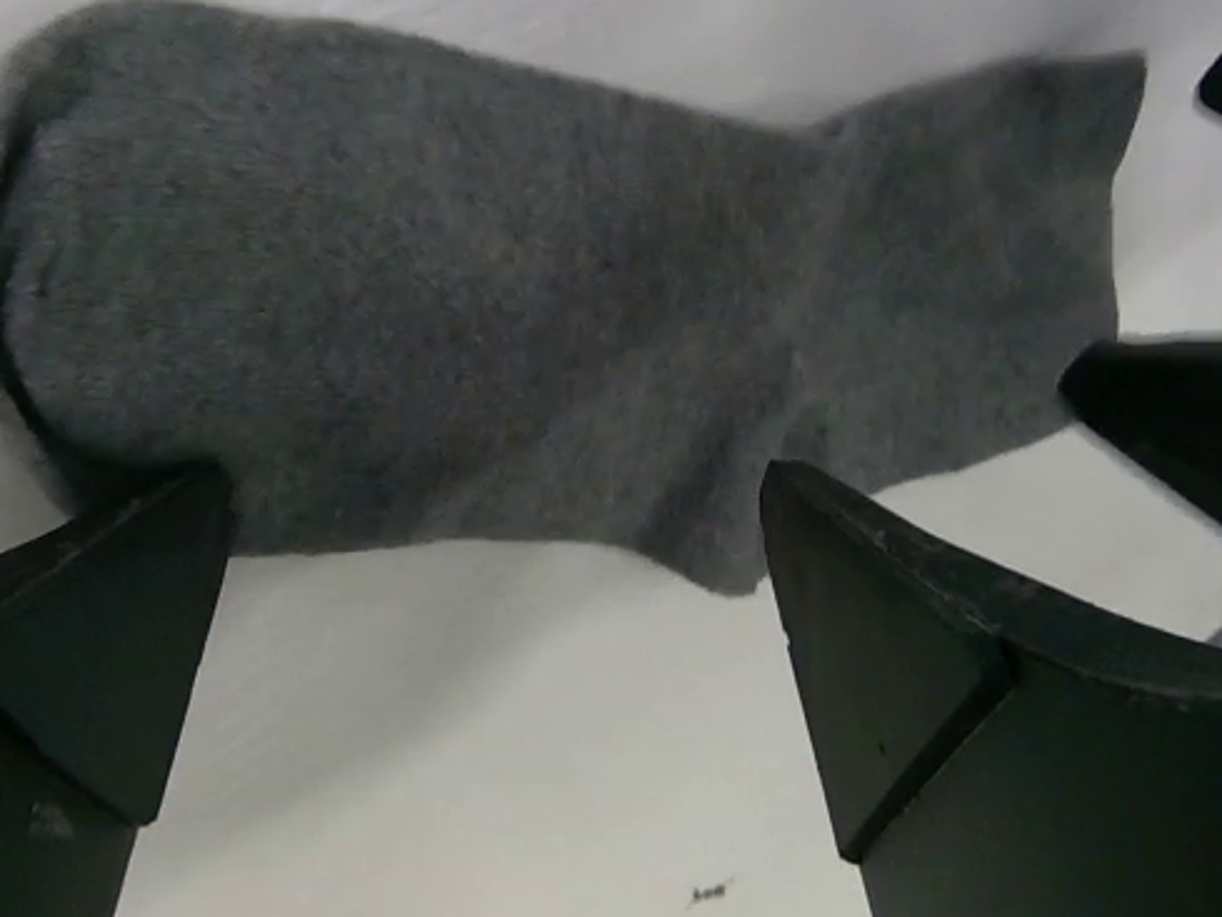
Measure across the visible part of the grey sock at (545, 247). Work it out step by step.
Real size ≈ 8.2 cm
Endpoints: (528, 537), (555, 78)
Apparent size = √((555 − 528)² + (537 − 78)²) = 460 px
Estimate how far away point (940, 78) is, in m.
0.19
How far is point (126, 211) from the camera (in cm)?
12.9
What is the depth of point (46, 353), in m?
0.13
